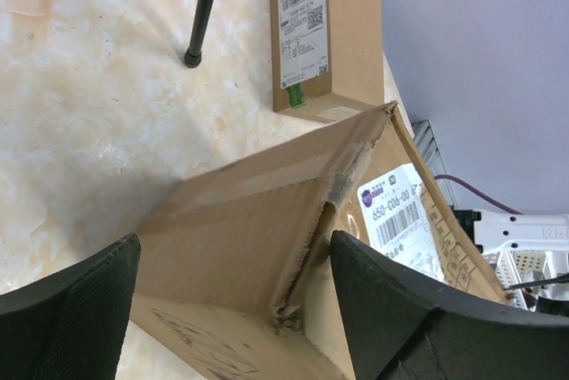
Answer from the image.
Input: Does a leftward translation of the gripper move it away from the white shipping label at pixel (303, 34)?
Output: yes
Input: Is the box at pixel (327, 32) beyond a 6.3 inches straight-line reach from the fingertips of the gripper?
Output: yes
